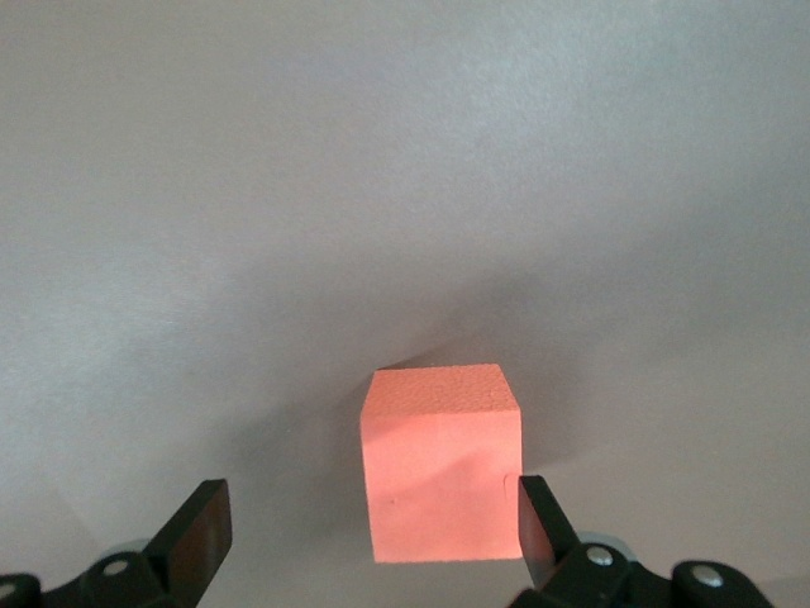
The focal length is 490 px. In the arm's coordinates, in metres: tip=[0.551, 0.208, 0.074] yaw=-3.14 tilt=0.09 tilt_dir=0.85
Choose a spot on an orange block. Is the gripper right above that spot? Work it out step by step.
Orange block: at (439, 427)
Spot straight below the gripper: (380, 461)
Offset right in the image ≈ 0.021 m
Offset up in the image ≈ 0.014 m
Image right, in the arm's axes = (cos(yaw), sin(yaw)) = (cos(-3.14), sin(-3.14)) = (-1.000, -0.002)
Image up, in the arm's axes = (-sin(yaw), cos(yaw)) = (0.002, -1.000)
Move = offset right × image right + offset up × image up = 0.021 × (-1.000, -0.002) + 0.014 × (0.002, -1.000) = (-0.021, -0.014) m
Goal = tip + move = (0.551, 0.208) + (-0.021, -0.014) = (0.530, 0.194) m
Length of the move = √((-0.021)² + (-0.014)²) = 0.025 m
Lined up (within 0.02 m)? 0.025 ≥ 0.02, so no
